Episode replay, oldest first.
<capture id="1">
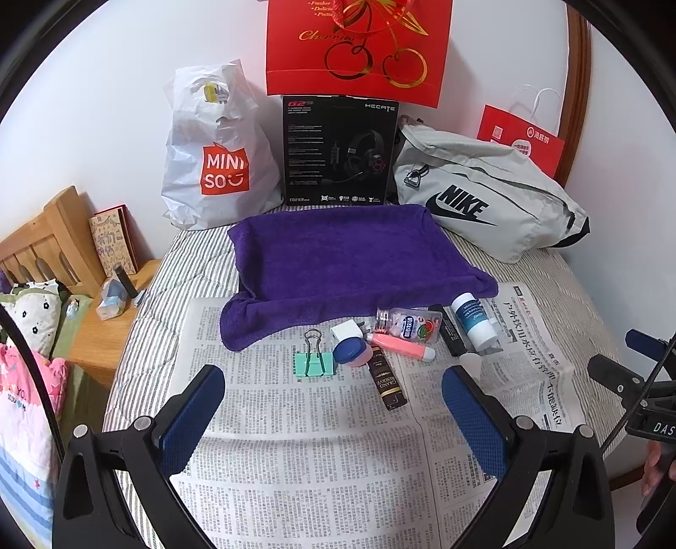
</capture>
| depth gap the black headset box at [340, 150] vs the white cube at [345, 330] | 14.8 cm. |
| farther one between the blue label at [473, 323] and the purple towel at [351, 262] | The purple towel. |
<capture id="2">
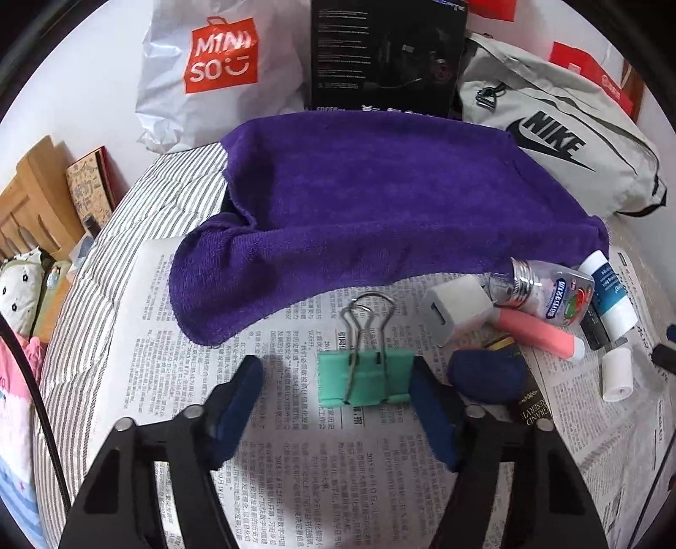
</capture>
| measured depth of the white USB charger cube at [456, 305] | 11.5 cm. |
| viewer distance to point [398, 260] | 13.8 cm. |
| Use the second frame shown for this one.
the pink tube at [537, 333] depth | 12.0 cm. |
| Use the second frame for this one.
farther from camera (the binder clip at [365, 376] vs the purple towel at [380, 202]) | The purple towel. |
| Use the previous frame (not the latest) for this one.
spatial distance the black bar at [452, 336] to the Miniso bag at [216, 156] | 44.6 cm. |
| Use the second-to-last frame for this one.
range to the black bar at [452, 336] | 30.3 cm. |
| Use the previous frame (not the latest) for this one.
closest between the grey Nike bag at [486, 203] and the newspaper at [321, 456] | The newspaper. |
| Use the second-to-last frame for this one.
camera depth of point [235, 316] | 28.1 cm. |
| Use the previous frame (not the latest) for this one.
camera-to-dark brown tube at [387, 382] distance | 26.1 cm. |
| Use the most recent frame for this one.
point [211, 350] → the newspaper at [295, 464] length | 7.3 cm. |
